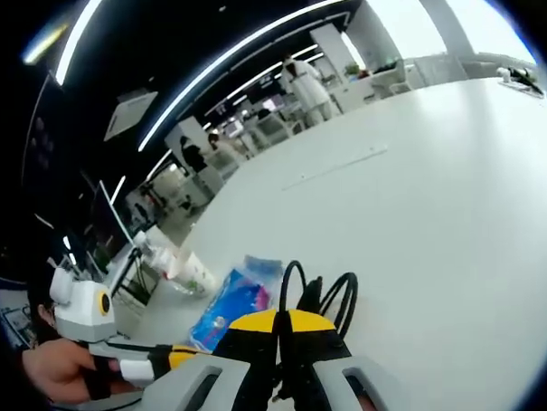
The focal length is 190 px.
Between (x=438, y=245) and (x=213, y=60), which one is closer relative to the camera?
(x=438, y=245)

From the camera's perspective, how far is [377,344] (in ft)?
0.414

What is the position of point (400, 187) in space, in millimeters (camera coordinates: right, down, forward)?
(213, -33, 272)

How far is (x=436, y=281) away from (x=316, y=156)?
51.2cm

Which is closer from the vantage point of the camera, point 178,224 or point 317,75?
point 317,75

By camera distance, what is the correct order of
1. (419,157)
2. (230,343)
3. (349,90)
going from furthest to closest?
(349,90) > (419,157) > (230,343)

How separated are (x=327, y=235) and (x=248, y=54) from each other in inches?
200.08

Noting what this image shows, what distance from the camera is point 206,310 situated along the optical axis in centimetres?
24.5

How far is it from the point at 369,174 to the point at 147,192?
202.91 inches

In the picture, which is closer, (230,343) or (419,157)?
(230,343)

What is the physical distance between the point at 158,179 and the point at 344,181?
4910mm

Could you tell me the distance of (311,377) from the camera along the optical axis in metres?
0.046

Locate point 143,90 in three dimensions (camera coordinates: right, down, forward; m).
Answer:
(-2.104, -1.898, 2.149)

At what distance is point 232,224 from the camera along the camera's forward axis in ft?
1.762

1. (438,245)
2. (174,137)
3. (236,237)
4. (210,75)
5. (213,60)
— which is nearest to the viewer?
(438,245)

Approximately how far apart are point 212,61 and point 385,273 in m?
4.059

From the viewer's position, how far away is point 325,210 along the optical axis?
1.137ft

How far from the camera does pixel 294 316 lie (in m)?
0.091

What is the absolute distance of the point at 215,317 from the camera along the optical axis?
23.4cm

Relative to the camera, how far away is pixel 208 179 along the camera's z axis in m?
3.194

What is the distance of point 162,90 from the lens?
269.5cm

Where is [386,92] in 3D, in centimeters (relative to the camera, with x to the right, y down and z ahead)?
(200.6, -207.9, 257.1)

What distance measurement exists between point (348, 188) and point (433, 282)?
0.249m
